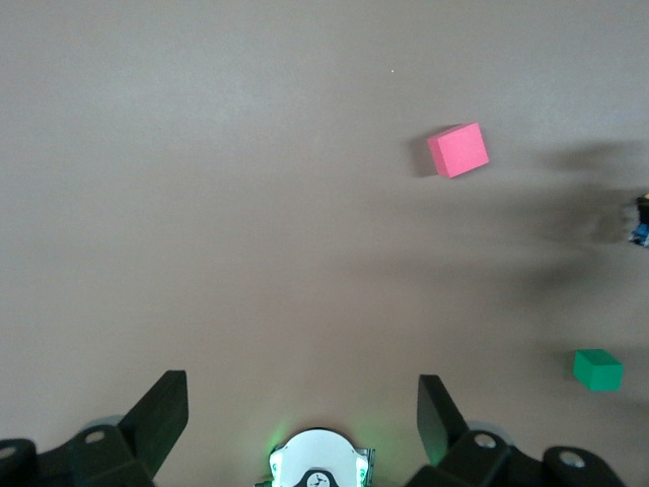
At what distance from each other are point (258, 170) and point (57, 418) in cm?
61.9

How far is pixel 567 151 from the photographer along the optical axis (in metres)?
0.605

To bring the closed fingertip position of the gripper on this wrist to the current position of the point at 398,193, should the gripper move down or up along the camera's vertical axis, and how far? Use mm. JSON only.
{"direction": "up", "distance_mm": 149}

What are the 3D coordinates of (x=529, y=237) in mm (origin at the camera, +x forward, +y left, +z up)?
(641, -332, 16)

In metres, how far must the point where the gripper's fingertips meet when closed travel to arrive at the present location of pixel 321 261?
0.494

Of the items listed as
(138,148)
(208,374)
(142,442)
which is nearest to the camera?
(142,442)

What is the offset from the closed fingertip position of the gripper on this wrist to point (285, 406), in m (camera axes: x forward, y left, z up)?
(0.567, 0.069, -0.234)

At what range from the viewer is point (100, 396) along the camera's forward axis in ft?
2.400

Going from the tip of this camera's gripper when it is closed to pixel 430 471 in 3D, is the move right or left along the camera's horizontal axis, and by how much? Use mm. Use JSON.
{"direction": "right", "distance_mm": 33}

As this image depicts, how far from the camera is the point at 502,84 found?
22.87 inches

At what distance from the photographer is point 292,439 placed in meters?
0.738

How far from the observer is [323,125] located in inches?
23.60

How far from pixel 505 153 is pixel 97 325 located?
2.448ft

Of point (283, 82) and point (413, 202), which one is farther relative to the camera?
point (413, 202)

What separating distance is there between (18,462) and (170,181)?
1.910 feet

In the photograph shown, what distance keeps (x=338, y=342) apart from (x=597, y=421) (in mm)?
515

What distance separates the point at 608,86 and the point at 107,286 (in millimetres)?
859

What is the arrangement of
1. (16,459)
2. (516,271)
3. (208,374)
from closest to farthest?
1. (16,459)
2. (516,271)
3. (208,374)

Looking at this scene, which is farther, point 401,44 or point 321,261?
point 321,261

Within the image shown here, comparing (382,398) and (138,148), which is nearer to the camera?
(138,148)

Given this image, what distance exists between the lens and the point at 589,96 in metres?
0.583

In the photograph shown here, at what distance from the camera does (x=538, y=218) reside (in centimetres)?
63.3

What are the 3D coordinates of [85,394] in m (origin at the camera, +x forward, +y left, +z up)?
(0.731, 0.454, -0.275)

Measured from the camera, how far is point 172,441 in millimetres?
137

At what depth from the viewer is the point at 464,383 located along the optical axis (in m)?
0.714

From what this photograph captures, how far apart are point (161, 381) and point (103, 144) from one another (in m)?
0.594

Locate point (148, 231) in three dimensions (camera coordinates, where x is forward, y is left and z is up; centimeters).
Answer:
(64.7, 29.6, 2.7)
